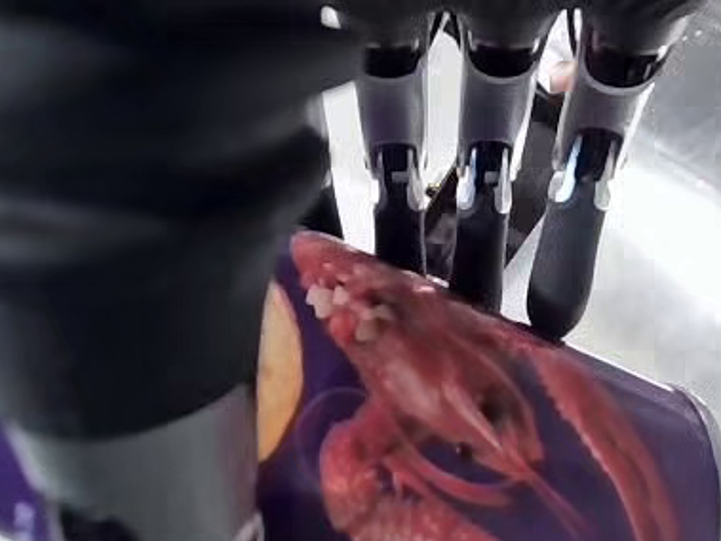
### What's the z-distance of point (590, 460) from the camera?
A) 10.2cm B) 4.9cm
A

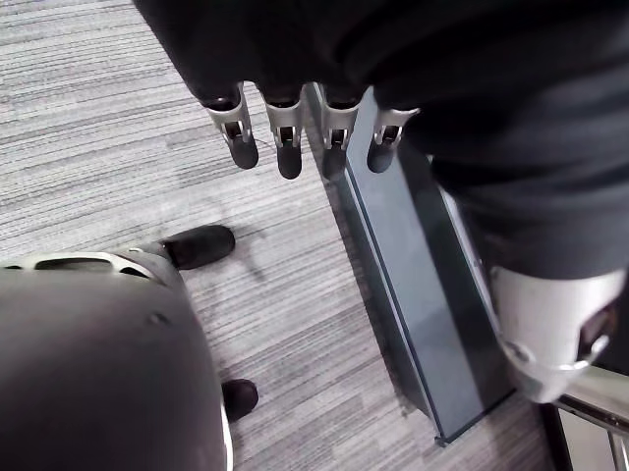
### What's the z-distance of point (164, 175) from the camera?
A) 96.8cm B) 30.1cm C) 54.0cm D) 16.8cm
C

